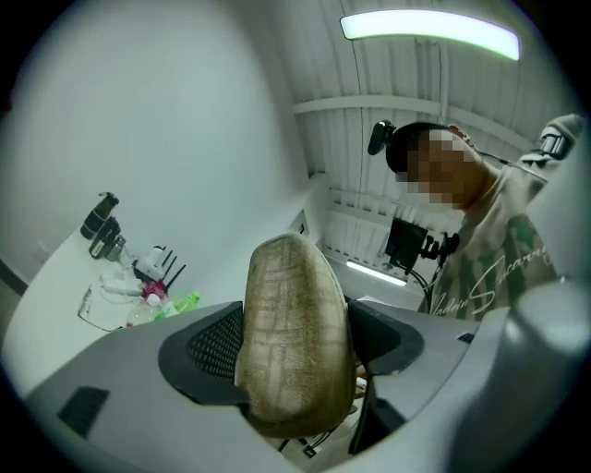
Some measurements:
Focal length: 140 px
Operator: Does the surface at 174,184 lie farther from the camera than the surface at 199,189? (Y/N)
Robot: N.
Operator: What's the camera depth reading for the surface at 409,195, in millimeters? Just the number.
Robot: 1448
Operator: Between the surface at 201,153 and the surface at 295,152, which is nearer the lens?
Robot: surface at 201,153
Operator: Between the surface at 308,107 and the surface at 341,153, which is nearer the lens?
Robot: surface at 308,107
